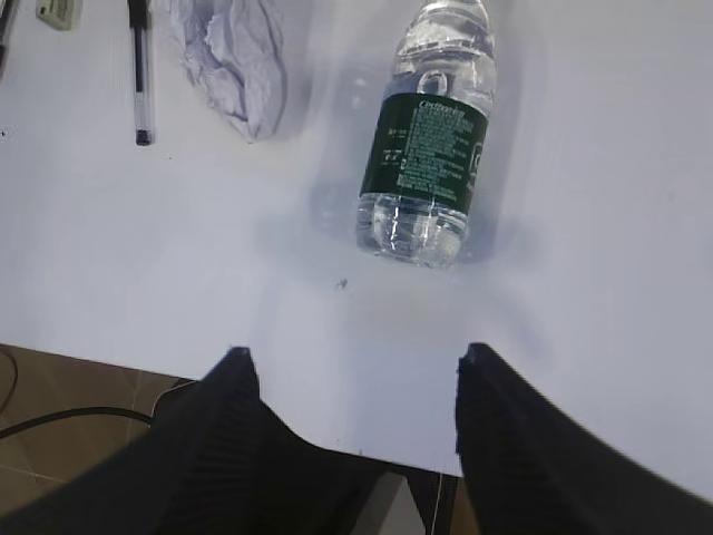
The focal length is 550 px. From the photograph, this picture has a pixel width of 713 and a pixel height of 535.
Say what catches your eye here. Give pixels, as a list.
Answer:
- loose black cable (89, 412)

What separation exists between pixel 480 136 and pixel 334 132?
0.333 ft

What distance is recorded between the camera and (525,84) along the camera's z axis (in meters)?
0.329

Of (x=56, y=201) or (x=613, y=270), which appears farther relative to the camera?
(x=56, y=201)

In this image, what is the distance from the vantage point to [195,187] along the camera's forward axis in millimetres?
365

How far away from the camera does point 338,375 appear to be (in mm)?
331

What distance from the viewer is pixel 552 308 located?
1.020 ft

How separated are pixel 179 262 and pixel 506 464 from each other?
308 mm

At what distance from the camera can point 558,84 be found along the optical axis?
1.066ft

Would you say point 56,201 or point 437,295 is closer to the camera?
point 437,295

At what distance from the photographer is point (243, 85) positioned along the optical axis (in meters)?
0.328

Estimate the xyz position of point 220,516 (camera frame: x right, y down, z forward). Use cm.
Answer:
(-2.3, 4.5, 9.1)

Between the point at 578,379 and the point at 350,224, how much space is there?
6.22 inches

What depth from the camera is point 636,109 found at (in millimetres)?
314

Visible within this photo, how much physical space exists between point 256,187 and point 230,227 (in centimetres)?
3.1

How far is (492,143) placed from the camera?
0.329 m

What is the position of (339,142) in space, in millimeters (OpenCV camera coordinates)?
(-12, -67, 348)

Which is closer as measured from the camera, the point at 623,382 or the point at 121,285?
the point at 623,382
